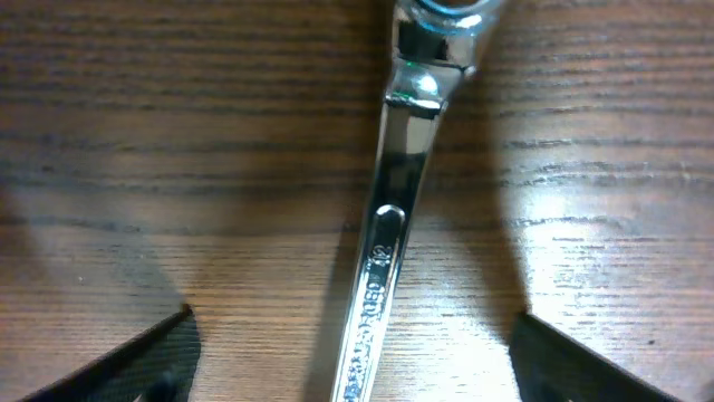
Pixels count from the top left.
In this image, the depth of the spot at pixel (376, 366) is roughly 100 mm.
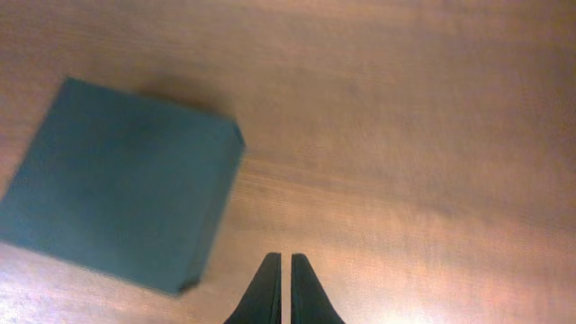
In this image, the depth of the spot at pixel (96, 215) is roughly 285 mm.
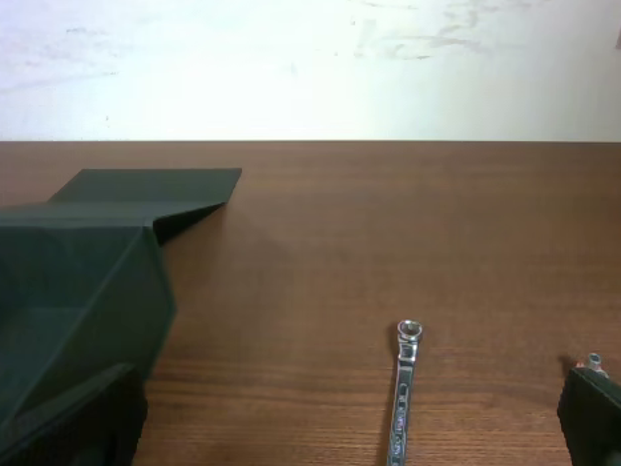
In this image, the depth of the spot at pixel (222, 161) is roughly 580 mm.
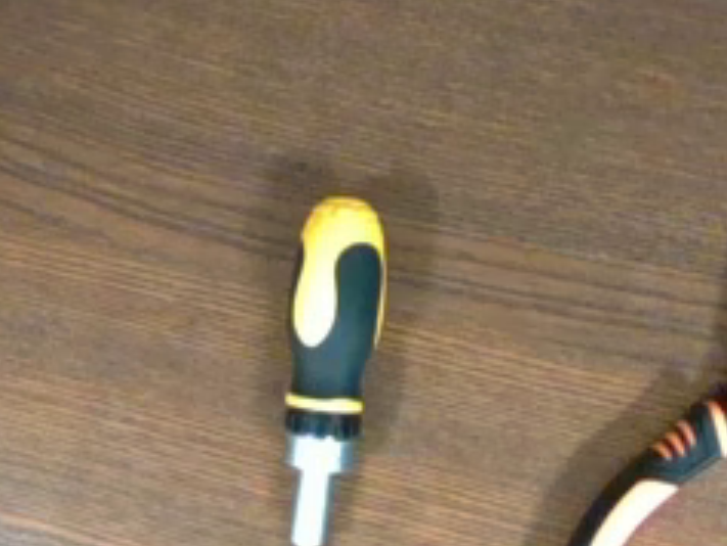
In this image, the depth of the spot at pixel (7, 286) is roughly 341 mm.
